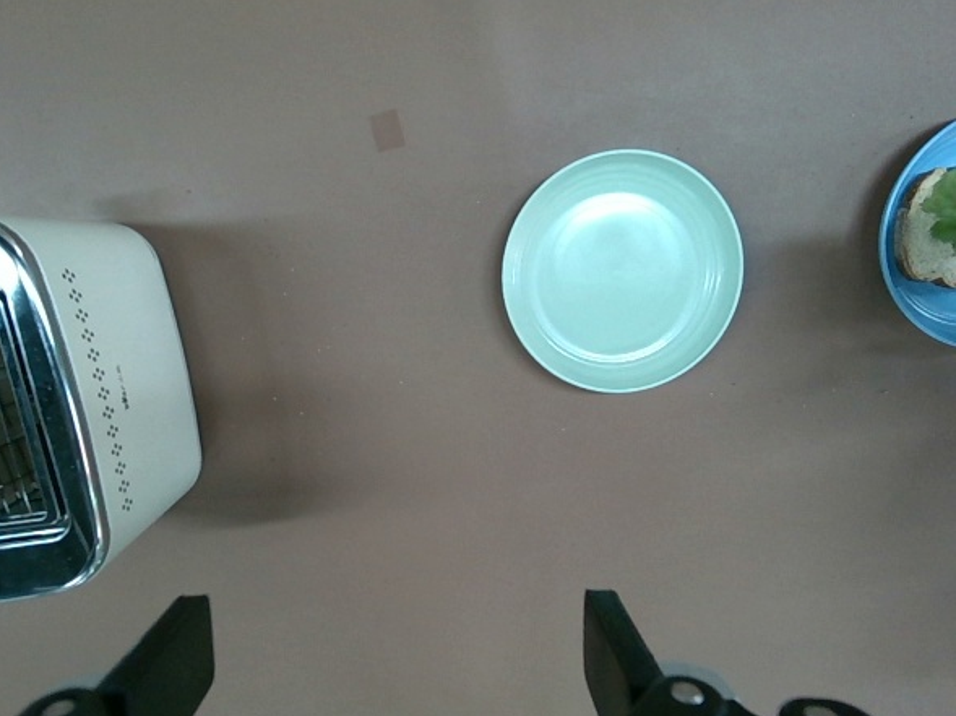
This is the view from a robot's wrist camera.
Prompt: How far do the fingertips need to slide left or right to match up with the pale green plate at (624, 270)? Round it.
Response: right: 16 cm

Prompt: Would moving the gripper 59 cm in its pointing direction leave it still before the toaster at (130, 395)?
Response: no

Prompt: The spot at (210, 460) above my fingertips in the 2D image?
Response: yes

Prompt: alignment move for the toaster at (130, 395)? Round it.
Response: left: 21 cm and up: 2 cm

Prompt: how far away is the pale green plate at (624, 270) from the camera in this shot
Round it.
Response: ~53 cm

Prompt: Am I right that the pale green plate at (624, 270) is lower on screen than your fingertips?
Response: no

